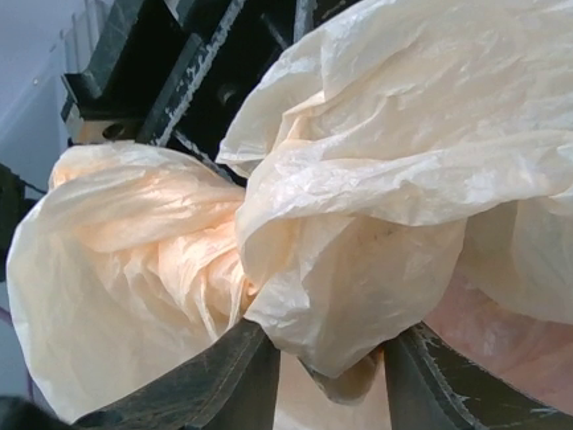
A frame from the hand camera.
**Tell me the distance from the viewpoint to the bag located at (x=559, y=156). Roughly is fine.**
About 9 centimeters.

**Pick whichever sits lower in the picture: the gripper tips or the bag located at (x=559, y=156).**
The gripper tips.

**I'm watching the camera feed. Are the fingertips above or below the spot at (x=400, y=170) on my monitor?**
Below.

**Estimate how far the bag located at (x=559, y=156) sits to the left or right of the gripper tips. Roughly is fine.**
Right 4 centimeters.

